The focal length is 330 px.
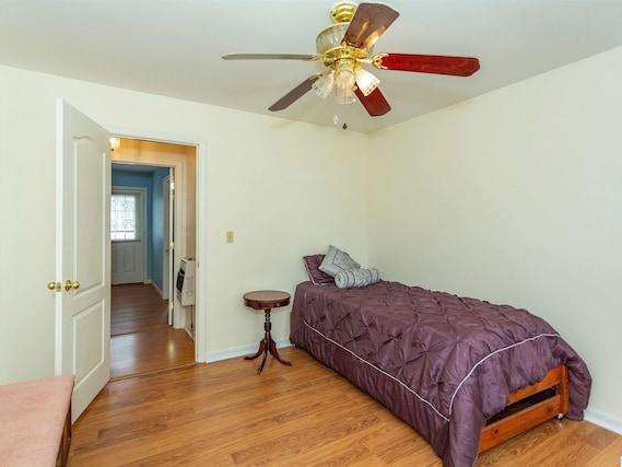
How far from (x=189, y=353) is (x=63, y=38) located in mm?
2724

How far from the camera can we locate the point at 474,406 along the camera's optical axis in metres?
1.71

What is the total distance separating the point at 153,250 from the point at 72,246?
5065 millimetres

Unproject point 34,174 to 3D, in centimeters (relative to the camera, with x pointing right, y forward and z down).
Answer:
(-197, 226, -42)

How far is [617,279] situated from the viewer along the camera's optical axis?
209 cm

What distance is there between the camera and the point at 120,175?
21.5 feet

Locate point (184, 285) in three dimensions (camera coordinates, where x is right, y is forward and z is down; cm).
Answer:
(-147, 373, 60)

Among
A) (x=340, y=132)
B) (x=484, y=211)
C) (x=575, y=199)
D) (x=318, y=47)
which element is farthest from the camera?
(x=340, y=132)

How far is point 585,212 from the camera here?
2.22 meters

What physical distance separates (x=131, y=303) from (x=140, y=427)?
3650 mm

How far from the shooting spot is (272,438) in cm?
198

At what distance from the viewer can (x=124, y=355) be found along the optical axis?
3.14 meters

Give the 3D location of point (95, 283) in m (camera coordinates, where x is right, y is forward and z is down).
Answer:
(-1.57, 2.34, 0.37)

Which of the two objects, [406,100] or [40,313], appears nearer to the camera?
[40,313]

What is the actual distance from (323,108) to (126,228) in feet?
18.3

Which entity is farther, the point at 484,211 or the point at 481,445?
the point at 484,211

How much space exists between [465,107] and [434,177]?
650 mm

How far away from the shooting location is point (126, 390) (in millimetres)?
2496

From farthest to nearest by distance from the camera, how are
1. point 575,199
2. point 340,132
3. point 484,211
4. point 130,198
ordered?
point 130,198 → point 340,132 → point 484,211 → point 575,199

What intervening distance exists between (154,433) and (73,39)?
2.43m

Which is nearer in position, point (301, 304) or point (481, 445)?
point (481, 445)

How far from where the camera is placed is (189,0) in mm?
1570

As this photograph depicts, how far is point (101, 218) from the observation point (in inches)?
95.0
